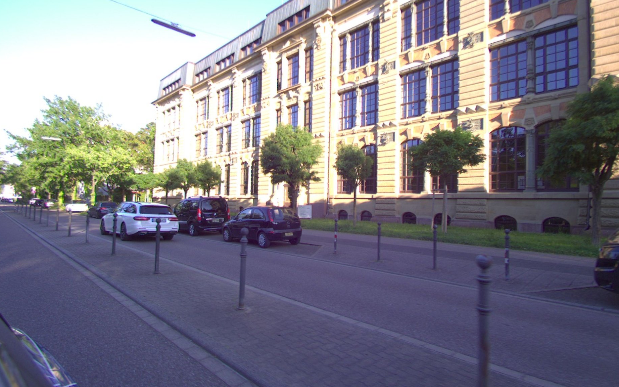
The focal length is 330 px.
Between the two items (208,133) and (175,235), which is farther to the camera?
(208,133)

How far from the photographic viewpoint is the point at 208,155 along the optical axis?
41524 mm

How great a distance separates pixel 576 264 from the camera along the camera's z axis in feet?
27.9

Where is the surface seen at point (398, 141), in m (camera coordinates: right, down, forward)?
(6.02, -3.40, 22.71)

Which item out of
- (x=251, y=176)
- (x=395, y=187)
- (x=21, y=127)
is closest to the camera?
(x=395, y=187)

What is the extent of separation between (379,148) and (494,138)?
727 cm

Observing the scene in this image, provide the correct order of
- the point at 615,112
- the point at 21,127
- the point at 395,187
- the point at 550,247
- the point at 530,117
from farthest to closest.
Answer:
the point at 21,127 → the point at 395,187 → the point at 530,117 → the point at 550,247 → the point at 615,112

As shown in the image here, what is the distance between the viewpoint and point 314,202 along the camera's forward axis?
27370mm

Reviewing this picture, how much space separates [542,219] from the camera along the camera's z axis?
1663 centimetres

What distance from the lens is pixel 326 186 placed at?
26776 mm

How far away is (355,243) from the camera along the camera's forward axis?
12.7m

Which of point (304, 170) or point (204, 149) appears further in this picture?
point (204, 149)

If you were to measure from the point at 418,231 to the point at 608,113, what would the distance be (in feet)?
24.9

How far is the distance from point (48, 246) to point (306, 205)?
65.2 ft

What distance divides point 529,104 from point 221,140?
33.5 m

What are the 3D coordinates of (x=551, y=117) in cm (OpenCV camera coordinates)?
(1201, -369, 1665)

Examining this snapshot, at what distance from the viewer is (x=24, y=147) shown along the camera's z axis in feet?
118

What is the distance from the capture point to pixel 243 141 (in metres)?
37.2

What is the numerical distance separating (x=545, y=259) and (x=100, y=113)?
2007 inches

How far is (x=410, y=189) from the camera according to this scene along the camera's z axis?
75.0 feet

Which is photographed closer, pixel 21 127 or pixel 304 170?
pixel 304 170

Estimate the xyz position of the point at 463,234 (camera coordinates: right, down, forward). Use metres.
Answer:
(6.51, 1.68, 14.25)

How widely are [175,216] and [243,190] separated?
25307 millimetres
